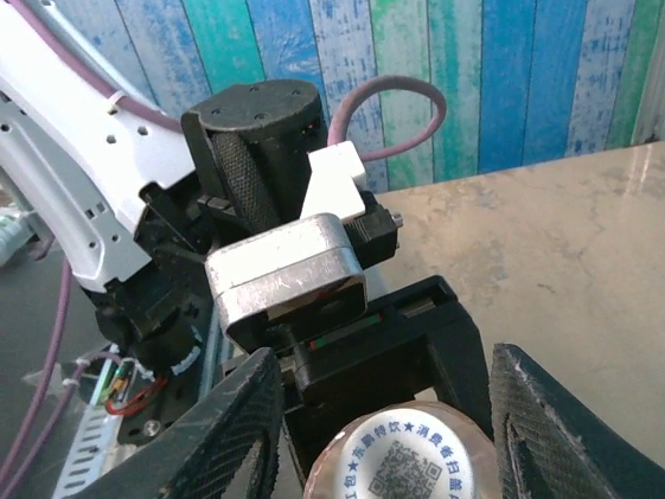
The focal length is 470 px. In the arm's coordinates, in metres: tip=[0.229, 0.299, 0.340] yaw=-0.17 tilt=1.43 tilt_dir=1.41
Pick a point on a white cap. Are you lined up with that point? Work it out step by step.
White cap: pixel (404, 452)
Where the gripper would land if it went straight down: (393, 418)
Gap right in the image: about 0.002 m
Gap up in the image: about -0.006 m
Image right, in the arm's axes = (cos(yaw), sin(yaw)) = (cos(-0.17), sin(-0.17)) = (0.986, -0.169)
Image up, in the arm's axes = (-sin(yaw), cos(yaw)) = (0.169, 0.986)
Move = gap right * image right + gap up * image up = 0.002 * (0.986, -0.169) + (-0.006) * (0.169, 0.986) = (0.001, -0.006) m
New position = tip + move = (0.229, 0.299) + (0.001, -0.006) = (0.230, 0.293) m
Length of the move = sqrt(0.001^2 + (-0.006)^2) = 0.006 m
Lined up (within 0.02 m)? 0.006 < 0.02, so yes
